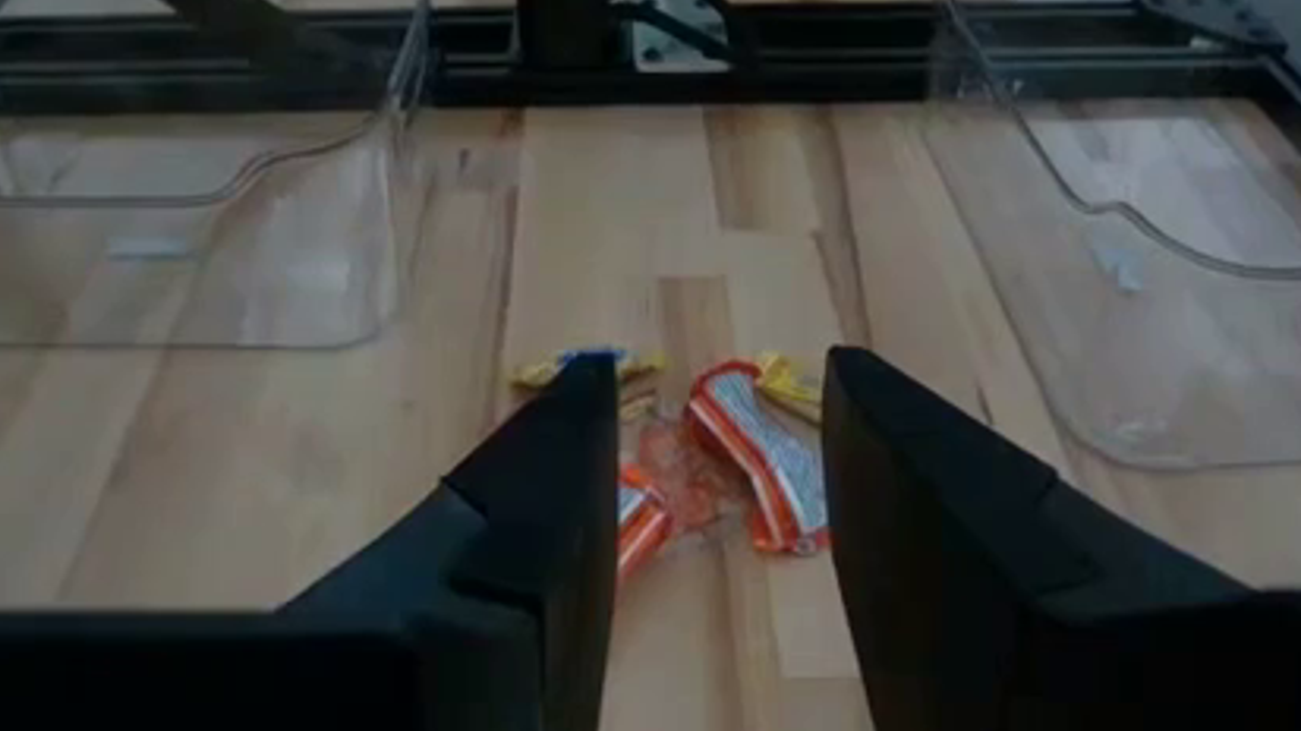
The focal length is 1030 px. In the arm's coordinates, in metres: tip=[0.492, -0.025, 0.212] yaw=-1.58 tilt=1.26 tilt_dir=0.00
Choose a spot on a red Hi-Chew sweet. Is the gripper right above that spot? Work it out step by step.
Red Hi-Chew sweet: at (767, 452)
Going straight down, the gripper lands: below the picture
Gap right in the picture: about 0.041 m
Gap up in the picture: about 0.148 m
Picture right, in the arm's axes = (cos(yaw), sin(yaw)) = (cos(-1.58), sin(-1.58)) = (-0.009, -1.000)
Picture up, in the arm's axes = (-sin(yaw), cos(yaw)) = (1.000, -0.009)
Move = gap right * picture right + gap up * picture up = 0.041 * (-0.009, -1.000) + 0.148 * (1.000, -0.009) = (0.148, -0.042) m
Target = tip + move = (0.492, -0.025) + (0.148, -0.042) = (0.640, -0.067) m
Distance to move = sqrt(0.148^2 + (-0.042)^2) = 0.154 m
Lined up (within 0.02 m)? 0.154 >= 0.02, so no
